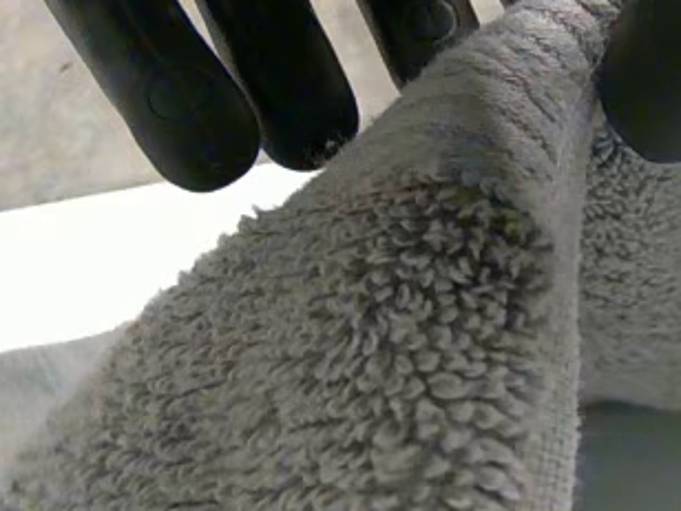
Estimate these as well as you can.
Range to point (74, 240) (cm)? Round it.
60
If I'm looking through this camera, how far away is point (85, 167) (cm)? Round it.
69
Camera-to-point (76, 63) range (cm)? Round it.
66
What is the true 3D distance from point (74, 240) to point (85, 167) (cm)? Round it.
10
Find the real distance, not the image one, between point (127, 237) and point (76, 63). [cm] Round it.
15
Say the depth of point (127, 237). [cm] Round it.
60
